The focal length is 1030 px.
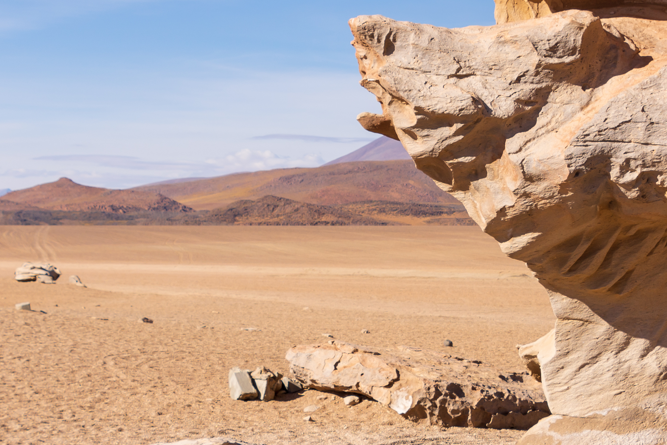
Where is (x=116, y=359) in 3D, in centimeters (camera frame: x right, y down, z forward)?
(-303, 192, 1471)

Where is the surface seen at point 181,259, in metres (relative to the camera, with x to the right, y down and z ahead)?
(-6.88, 1.67, 47.63)

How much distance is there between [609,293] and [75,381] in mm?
7554

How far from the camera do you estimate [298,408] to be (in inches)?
489

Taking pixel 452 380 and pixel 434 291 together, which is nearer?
pixel 452 380

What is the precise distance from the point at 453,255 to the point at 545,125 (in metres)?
41.5

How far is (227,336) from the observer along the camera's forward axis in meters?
17.2

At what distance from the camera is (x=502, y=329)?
66.4 feet

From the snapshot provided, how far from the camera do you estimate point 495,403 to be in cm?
1171

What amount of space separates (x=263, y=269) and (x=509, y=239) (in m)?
31.6

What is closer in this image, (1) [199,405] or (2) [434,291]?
(1) [199,405]

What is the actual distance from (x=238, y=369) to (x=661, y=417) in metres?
6.16

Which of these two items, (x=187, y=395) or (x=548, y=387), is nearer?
(x=548, y=387)

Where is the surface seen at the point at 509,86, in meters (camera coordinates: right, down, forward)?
(1.28, -0.99, 7.44)

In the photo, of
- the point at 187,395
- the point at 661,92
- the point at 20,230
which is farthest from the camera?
the point at 20,230

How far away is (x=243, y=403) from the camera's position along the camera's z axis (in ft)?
41.4

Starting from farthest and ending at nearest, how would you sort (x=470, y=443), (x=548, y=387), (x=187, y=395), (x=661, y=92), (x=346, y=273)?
1. (x=346, y=273)
2. (x=187, y=395)
3. (x=470, y=443)
4. (x=548, y=387)
5. (x=661, y=92)

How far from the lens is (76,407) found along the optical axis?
12.1 meters

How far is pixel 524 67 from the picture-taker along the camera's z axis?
24.3ft

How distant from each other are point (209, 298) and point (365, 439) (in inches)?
576

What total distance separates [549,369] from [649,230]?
158 centimetres

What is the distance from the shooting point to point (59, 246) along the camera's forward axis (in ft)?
184

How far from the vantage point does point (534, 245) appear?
780 cm
